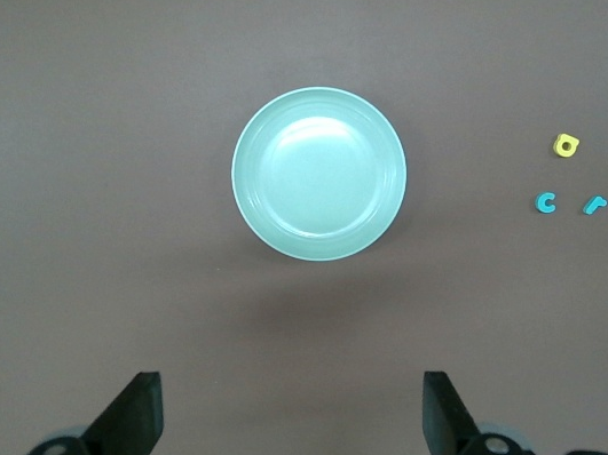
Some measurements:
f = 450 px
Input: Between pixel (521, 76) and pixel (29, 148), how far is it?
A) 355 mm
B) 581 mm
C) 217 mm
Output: B) 581 mm
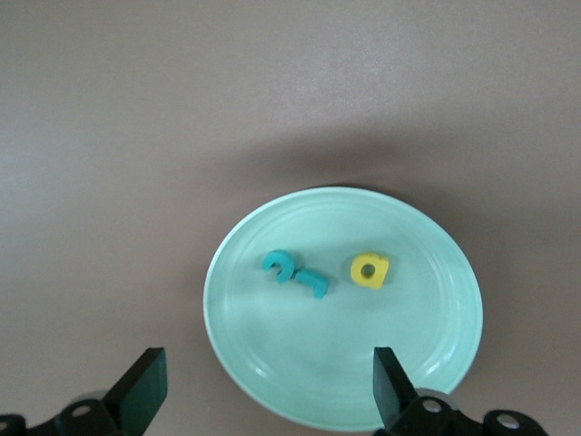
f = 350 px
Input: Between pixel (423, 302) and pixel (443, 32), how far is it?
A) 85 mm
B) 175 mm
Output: B) 175 mm
